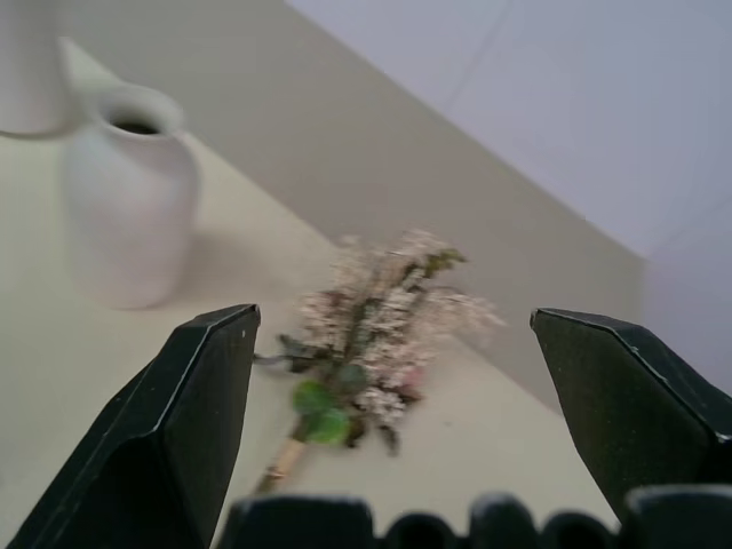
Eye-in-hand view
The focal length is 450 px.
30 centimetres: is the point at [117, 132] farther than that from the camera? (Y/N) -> N.
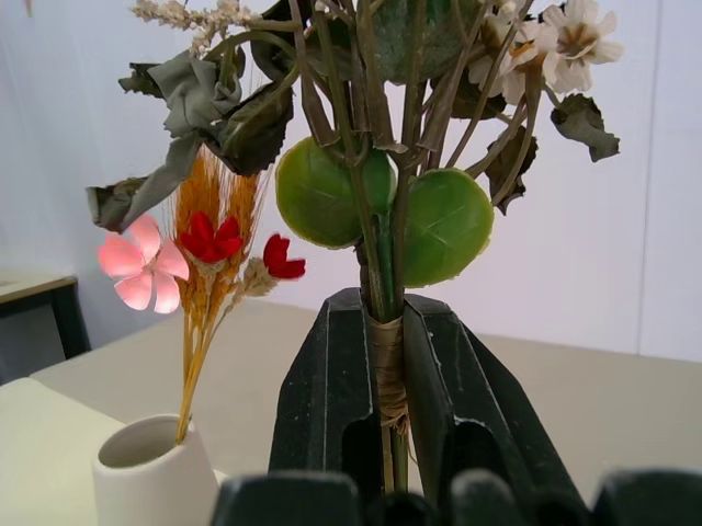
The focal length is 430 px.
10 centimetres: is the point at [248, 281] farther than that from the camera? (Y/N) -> Y.
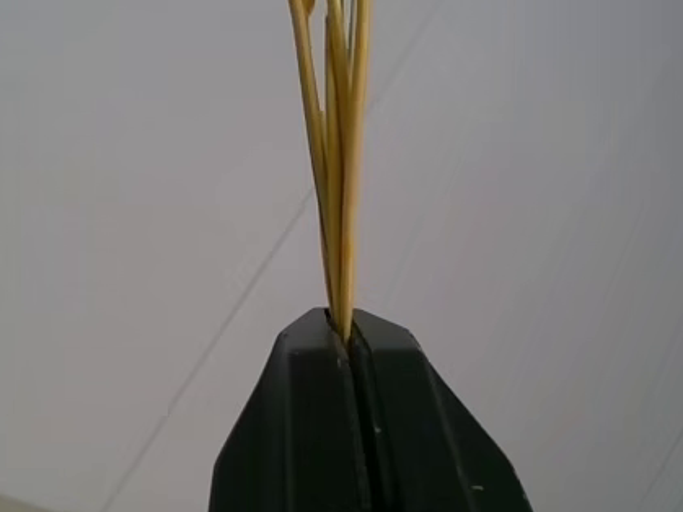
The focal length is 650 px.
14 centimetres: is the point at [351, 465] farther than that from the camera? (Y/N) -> N.
